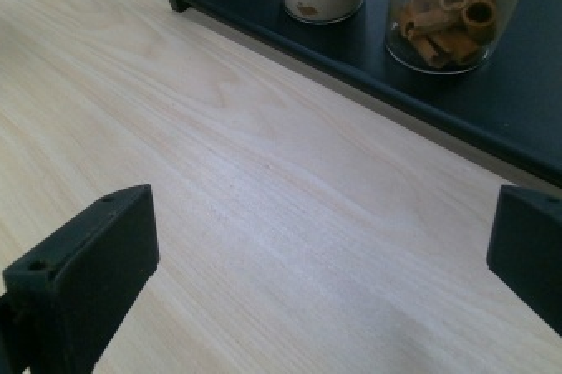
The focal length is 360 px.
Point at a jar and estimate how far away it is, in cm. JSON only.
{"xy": [450, 14], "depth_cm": 18.0}
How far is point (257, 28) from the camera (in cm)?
23.4
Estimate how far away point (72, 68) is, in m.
0.26
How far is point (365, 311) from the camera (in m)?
0.15
